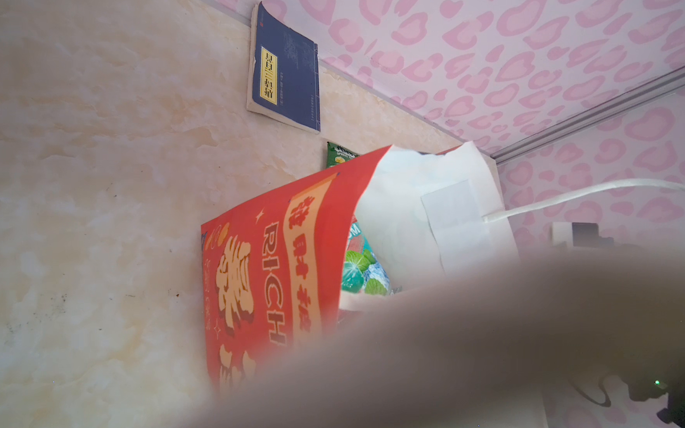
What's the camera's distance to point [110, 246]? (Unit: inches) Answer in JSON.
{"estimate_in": 10.1}

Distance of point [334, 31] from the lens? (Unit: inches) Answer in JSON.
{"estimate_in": 19.6}

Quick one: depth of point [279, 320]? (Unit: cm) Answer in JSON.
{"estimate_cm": 13.9}

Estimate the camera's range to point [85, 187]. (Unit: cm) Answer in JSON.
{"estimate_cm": 25.7}

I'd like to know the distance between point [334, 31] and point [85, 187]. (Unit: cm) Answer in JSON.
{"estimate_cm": 46.0}

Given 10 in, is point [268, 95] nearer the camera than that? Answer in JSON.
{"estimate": false}

